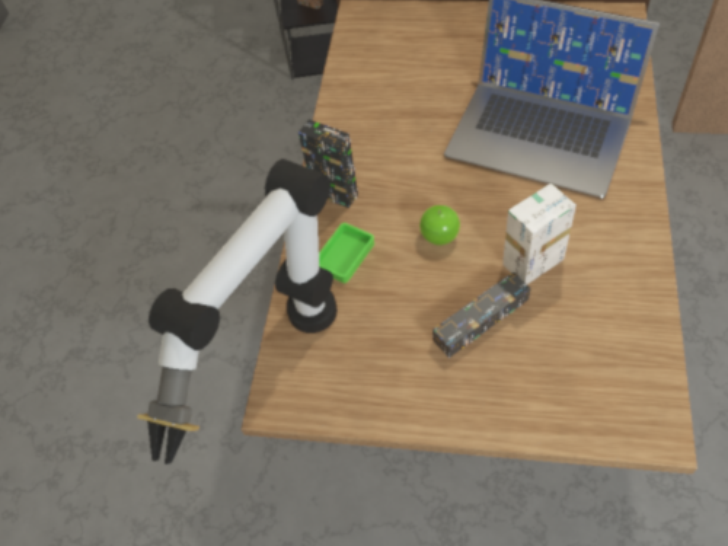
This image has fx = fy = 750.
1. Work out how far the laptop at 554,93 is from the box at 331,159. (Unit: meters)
0.54 meters
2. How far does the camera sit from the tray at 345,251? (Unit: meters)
1.47 meters
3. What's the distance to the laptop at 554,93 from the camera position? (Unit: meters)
1.62 meters
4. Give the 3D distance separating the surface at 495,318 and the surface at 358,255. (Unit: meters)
0.29 meters
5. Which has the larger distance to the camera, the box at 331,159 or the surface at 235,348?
The surface at 235,348
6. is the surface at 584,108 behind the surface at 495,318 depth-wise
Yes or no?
Yes
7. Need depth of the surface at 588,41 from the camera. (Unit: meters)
1.52 meters
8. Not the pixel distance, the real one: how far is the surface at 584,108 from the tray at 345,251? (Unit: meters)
0.61 meters
